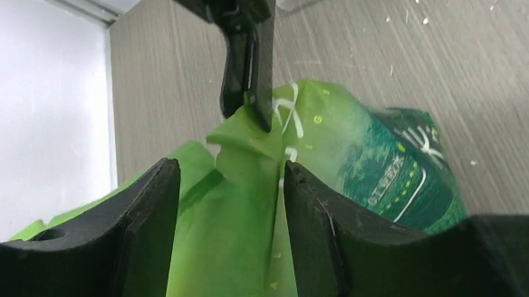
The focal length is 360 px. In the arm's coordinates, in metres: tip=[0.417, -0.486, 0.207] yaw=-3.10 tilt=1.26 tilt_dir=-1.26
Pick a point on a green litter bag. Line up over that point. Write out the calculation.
Green litter bag: at (232, 281)
Going straight down, the gripper lands at: (231, 168)
Error right in the picture ~ -0.010 m
Error up in the picture ~ -0.046 m
Picture right, in the arm's axes = (cos(yaw), sin(yaw)) = (cos(-3.10), sin(-3.10)) = (-0.999, -0.042)
Picture up, in the arm's axes = (-sin(yaw), cos(yaw)) = (0.042, -0.999)
Move = error right * picture right + error up * picture up = -0.010 * (-0.999, -0.042) + (-0.046) * (0.042, -0.999) = (0.008, 0.046) m
Target = tip + move = (0.417, -0.486) + (0.008, 0.046) = (0.425, -0.440) m
Length of the move = sqrt(0.008**2 + 0.046**2) = 0.047 m
Lined up already (within 0.02 m)? 0.047 >= 0.02, so no
